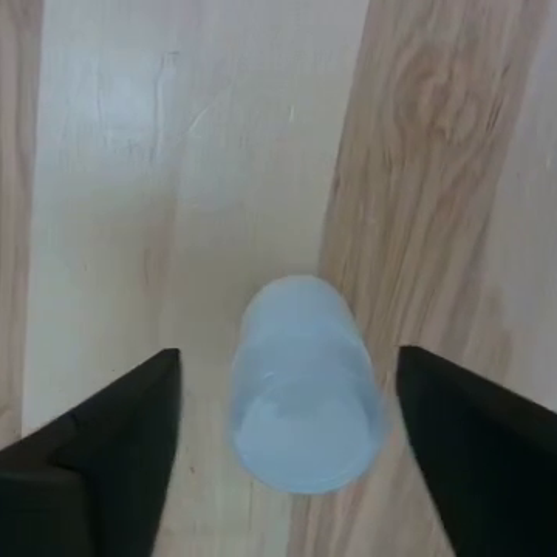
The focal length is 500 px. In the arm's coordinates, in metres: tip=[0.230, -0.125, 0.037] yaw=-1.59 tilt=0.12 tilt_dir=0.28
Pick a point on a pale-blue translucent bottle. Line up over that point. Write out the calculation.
Pale-blue translucent bottle: pixel (304, 393)
Going straight down, the gripper lands at: (289, 371)
Gap right in the image: about 0.002 m
Gap up in the image: about 0.003 m
Image right, in the arm's axes = (cos(yaw), sin(yaw)) = (cos(-1.59), sin(-1.59)) = (-0.019, -1.000)
Image up, in the arm's axes = (-sin(yaw), cos(yaw)) = (1.000, -0.019)
Move = gap right * image right + gap up * image up = 0.002 * (-0.019, -1.000) + 0.003 * (1.000, -0.019) = (0.003, -0.002) m
Target = tip + move = (0.230, -0.125) + (0.003, -0.002) = (0.233, -0.127) m
Length of the move = sqrt(0.003^2 + (-0.002)^2) = 0.004 m
Lined up before the move (within 0.02 m)? 0.004 < 0.02, so yes
